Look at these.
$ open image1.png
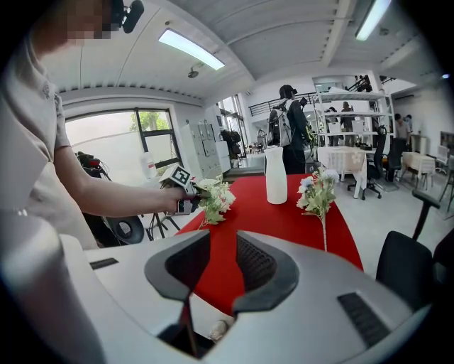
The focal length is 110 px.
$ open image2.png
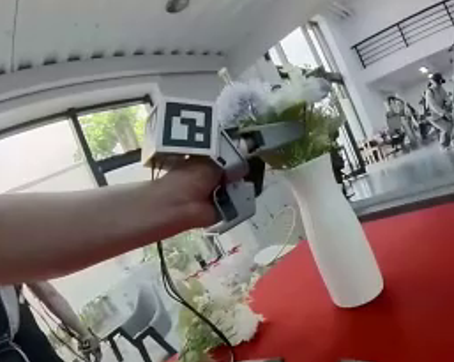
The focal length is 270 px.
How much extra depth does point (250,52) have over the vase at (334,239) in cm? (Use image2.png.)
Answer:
roughly 342.1 cm
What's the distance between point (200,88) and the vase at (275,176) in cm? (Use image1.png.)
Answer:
roughly 347.8 cm
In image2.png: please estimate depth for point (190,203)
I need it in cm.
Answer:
roughly 32.1 cm
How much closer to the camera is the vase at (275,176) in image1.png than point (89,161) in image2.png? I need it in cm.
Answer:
244.2 cm
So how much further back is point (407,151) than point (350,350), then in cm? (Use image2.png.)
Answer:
roughly 511.7 cm
